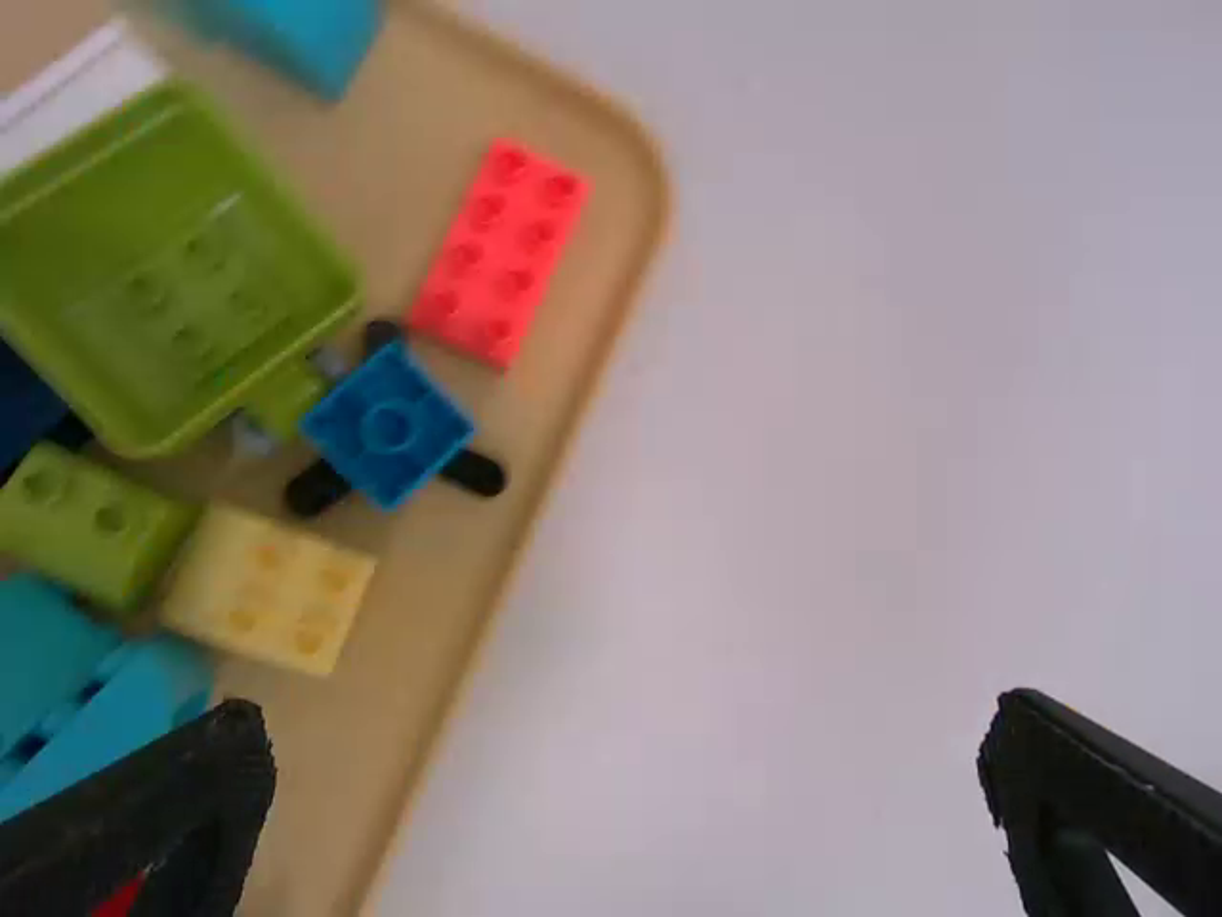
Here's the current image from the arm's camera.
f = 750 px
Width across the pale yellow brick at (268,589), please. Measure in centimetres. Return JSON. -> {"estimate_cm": 4.5}
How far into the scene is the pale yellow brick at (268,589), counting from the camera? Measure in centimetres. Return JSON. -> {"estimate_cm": 18.5}
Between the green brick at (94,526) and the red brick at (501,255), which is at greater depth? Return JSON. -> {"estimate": "red brick"}
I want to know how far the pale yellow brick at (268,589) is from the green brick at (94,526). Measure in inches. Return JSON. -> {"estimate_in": 1.6}
